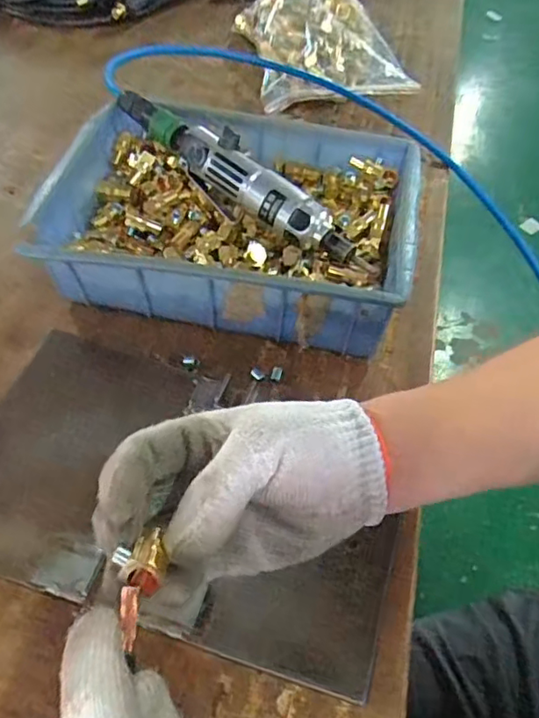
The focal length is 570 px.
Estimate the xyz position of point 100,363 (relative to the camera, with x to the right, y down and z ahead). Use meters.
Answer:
(-0.128, 0.004, 0.432)

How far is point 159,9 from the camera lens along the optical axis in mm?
785

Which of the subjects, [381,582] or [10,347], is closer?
[381,582]

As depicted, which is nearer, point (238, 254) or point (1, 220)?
point (238, 254)

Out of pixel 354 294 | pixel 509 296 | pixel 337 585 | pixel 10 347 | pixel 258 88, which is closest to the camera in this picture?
pixel 337 585

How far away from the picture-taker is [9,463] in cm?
38.2

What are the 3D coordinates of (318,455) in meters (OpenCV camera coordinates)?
(0.024, 0.048, 0.280)

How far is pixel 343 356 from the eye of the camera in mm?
476

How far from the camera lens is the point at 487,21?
7.886ft

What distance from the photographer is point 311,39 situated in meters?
0.698

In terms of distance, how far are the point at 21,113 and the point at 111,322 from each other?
1.109ft

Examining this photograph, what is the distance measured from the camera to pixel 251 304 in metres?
0.444

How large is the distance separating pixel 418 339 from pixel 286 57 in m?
0.424

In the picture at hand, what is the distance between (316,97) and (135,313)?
1.215ft

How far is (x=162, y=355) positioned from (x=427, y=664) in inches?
13.92

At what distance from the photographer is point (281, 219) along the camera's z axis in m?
0.462

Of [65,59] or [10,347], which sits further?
[65,59]

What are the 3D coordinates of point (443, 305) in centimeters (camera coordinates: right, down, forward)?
(46.6, -14.2, 151.9)

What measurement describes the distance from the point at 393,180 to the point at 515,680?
0.438 meters

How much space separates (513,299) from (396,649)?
4.474 ft

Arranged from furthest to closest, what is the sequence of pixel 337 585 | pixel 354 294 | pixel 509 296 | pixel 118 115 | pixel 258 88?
pixel 509 296 > pixel 258 88 > pixel 118 115 > pixel 354 294 > pixel 337 585

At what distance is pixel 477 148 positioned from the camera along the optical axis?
6.263 ft

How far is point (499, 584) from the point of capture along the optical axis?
113.6cm
